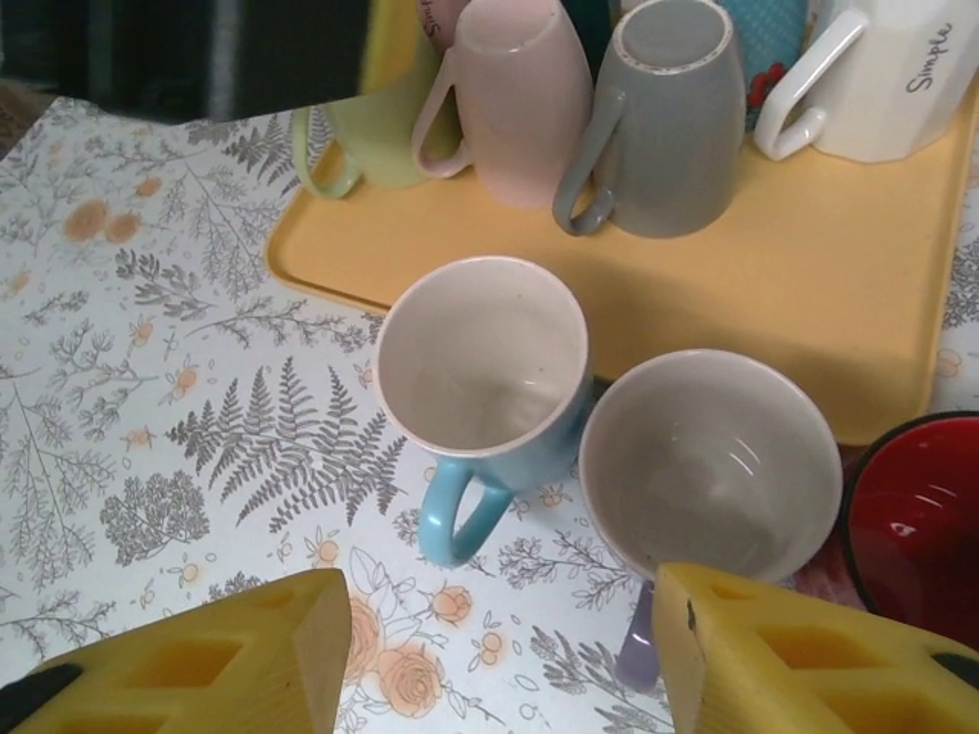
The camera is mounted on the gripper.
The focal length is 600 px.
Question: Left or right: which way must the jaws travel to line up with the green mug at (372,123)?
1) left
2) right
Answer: 1

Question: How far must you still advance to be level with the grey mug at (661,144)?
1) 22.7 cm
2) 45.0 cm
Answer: 1

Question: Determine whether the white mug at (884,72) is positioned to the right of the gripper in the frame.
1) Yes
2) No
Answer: 1

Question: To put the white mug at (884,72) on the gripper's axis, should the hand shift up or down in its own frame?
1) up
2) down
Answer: 1

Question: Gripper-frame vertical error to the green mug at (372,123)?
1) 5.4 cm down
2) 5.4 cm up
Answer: 2

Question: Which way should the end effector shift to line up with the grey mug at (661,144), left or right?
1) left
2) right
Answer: 2

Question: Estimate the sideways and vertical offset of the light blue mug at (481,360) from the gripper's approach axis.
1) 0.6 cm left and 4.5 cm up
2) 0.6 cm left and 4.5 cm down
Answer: 2

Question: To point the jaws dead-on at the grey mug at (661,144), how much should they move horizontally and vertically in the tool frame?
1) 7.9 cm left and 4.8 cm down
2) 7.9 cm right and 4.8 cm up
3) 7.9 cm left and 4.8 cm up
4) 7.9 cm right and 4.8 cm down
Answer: 2

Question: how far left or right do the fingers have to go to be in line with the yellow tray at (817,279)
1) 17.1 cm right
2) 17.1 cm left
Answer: 1

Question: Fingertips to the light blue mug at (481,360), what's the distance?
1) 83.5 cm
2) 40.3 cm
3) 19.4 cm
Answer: 3

